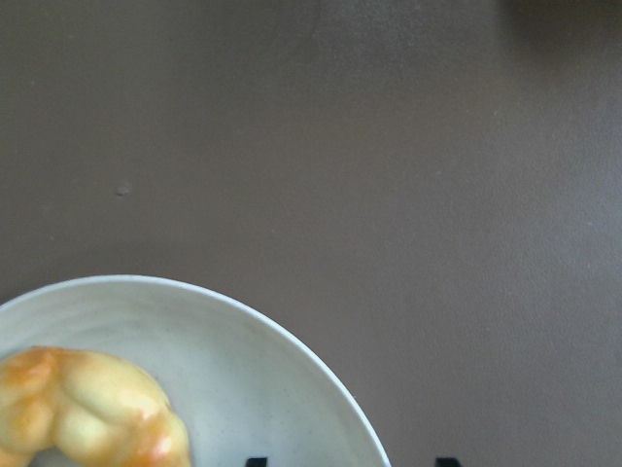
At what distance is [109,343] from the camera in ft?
0.588

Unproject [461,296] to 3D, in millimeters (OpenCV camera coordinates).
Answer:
(58, 25, 174)

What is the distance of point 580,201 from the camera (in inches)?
6.75

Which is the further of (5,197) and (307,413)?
(5,197)

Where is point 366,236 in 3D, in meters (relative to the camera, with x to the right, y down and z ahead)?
(0.022, 0.002, 0.178)

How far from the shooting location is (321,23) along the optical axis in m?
0.183

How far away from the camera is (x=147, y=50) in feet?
0.622

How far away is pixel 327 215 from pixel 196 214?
0.054 m

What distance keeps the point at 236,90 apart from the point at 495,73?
0.103m

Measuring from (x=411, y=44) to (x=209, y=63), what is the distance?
0.083m

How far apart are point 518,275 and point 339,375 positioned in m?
0.079

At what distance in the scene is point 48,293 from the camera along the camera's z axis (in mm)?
167

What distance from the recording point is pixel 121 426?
0.522 ft

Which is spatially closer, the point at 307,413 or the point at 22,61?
the point at 307,413

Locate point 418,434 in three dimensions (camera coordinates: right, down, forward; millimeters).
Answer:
(41, 78, 173)

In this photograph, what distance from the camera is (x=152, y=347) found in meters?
0.180

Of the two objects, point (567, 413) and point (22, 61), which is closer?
point (567, 413)

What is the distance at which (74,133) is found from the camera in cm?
19.1

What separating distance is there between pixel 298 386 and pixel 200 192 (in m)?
0.087

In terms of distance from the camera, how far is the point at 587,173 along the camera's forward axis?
17.2cm

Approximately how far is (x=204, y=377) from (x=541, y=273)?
13.7 cm
